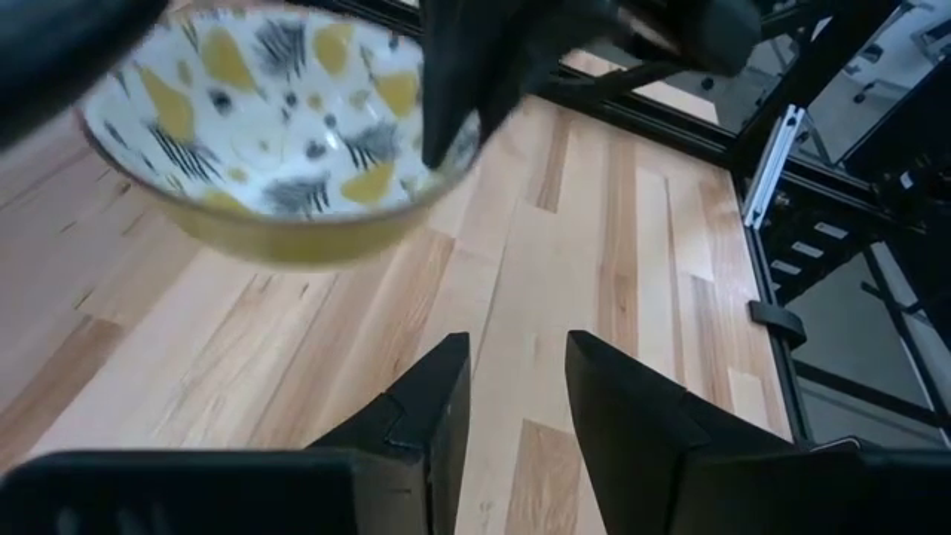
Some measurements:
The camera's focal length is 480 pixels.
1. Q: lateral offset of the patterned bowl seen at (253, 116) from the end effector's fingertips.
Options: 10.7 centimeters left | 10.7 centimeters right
10.7 centimeters left
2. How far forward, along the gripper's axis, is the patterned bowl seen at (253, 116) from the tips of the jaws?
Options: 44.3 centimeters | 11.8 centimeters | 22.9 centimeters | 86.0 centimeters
11.8 centimeters
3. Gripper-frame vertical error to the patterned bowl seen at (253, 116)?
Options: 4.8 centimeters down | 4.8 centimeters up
4.8 centimeters up
